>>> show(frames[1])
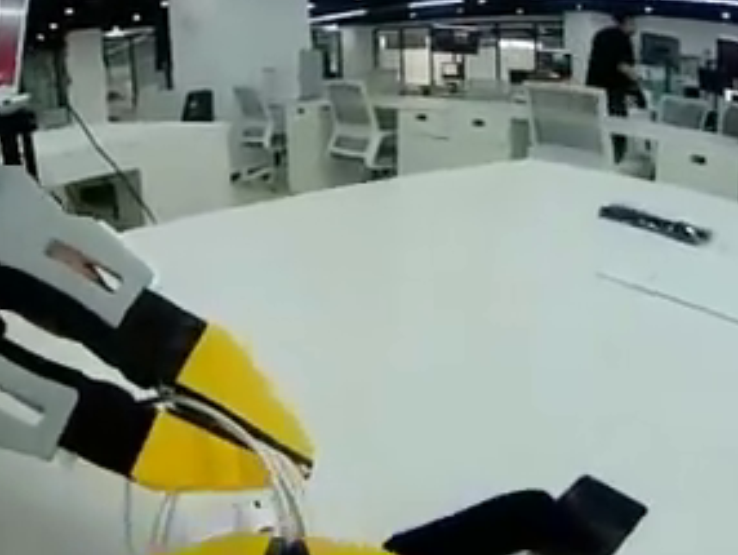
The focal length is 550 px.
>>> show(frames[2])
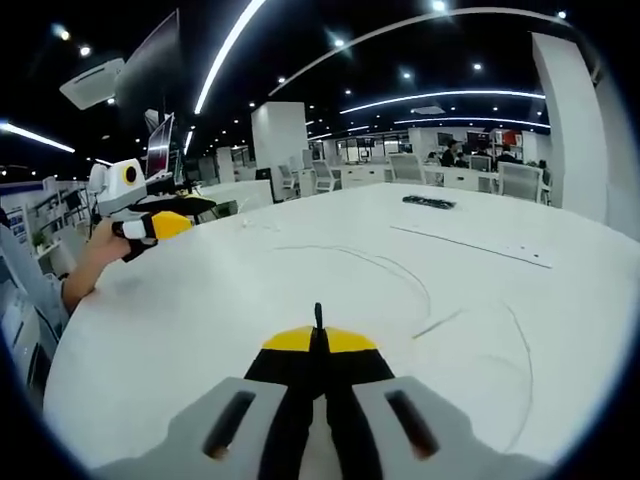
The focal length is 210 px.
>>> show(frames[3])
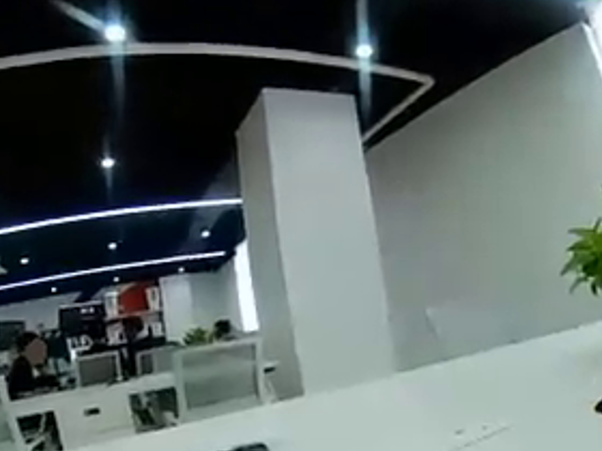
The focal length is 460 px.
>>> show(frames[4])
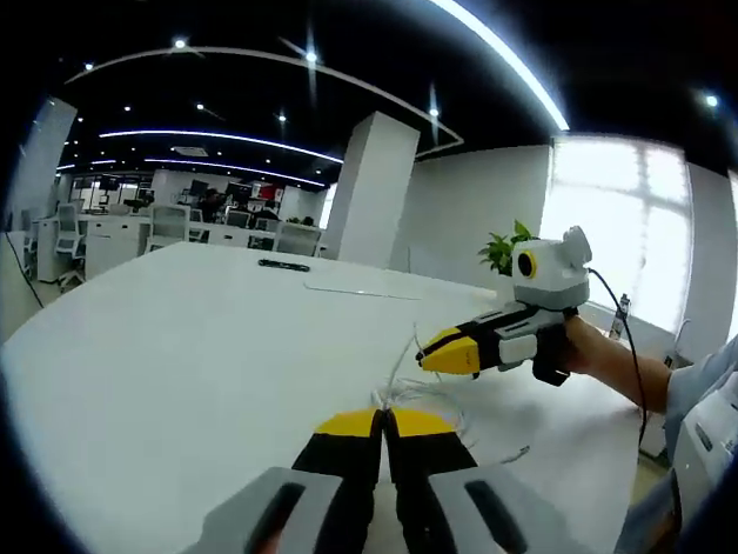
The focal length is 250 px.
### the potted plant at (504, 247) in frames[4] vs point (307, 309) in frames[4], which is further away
the potted plant at (504, 247) in frames[4]

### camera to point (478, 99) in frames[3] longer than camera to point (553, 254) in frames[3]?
yep

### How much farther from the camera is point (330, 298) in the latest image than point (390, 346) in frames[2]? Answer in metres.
0.31 m

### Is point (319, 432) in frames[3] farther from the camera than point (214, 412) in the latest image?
yep

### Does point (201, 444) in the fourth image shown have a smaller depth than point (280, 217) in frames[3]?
yep

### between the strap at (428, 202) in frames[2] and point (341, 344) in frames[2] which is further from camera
the strap at (428, 202) in frames[2]

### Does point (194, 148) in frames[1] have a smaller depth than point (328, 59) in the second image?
yep

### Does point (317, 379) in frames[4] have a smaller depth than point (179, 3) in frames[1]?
yep

